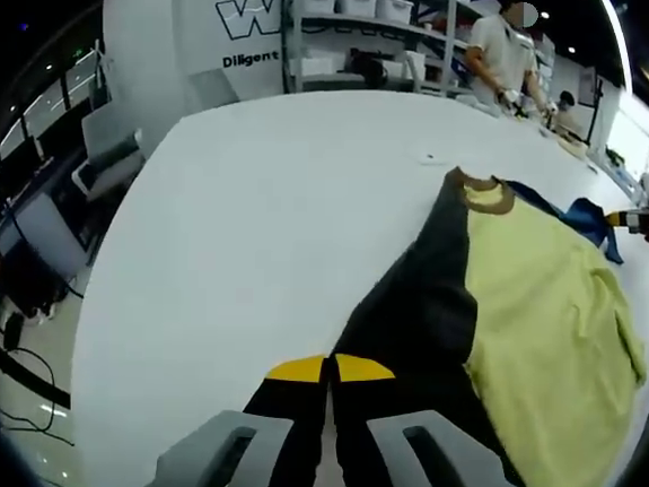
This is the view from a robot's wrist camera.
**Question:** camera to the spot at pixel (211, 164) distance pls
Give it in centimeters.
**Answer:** 32.7 cm

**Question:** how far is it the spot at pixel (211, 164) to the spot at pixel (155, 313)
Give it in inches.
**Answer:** 9.9 in

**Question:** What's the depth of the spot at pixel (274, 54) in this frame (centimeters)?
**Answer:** 174.1 cm

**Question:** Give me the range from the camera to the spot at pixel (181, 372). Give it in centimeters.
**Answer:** 12.3 cm

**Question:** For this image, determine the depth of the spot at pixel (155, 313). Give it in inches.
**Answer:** 6.0 in

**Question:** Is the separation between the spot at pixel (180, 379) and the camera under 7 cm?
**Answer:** Nope

